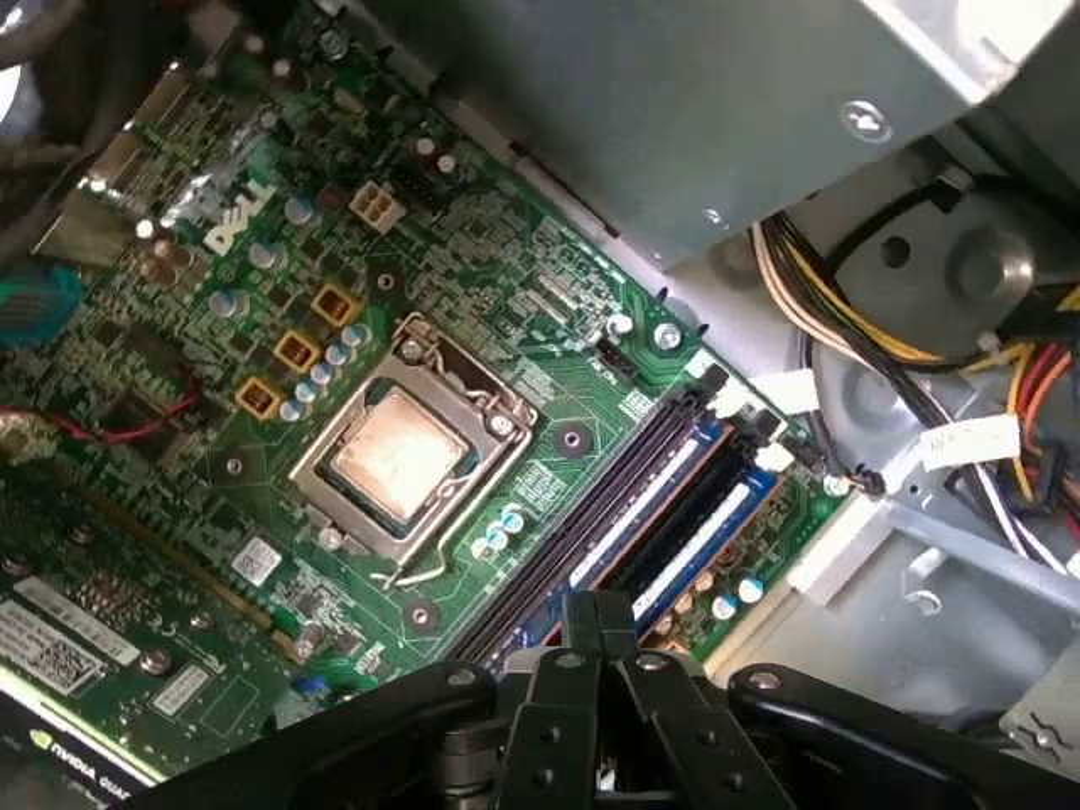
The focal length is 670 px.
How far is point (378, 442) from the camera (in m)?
0.203
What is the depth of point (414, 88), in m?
0.199
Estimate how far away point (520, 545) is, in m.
0.212
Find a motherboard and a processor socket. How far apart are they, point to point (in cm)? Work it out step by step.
Motherboard: at (350, 412), depth ≈ 20.3 cm
Processor socket: at (432, 429), depth ≈ 20.2 cm
Offset across the image ≈ 2.6 cm
Depth offset = 20.3 - 20.2 = 0.1 cm
Distance = √(offset across the image² + depth offset²) = √(2.6² + 0.1²) = 2.6 cm
